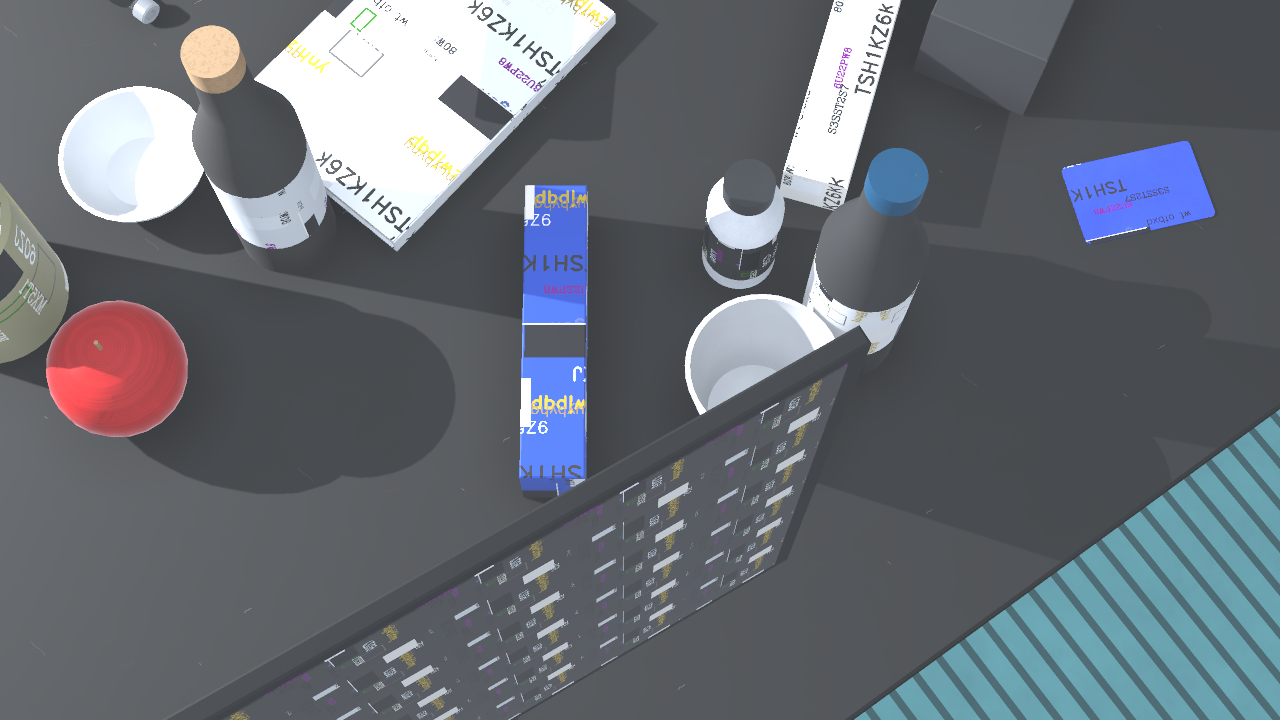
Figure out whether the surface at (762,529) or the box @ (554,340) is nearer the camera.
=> The surface at (762,529), I think.
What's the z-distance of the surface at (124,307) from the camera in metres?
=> Roughly 1.060 meters.
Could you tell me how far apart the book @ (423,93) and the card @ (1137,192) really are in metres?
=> Close to 0.458 meters.
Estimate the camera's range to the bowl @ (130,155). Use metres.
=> That's 1.155 meters.
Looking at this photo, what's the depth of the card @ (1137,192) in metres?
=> Depth: 1.157 meters.
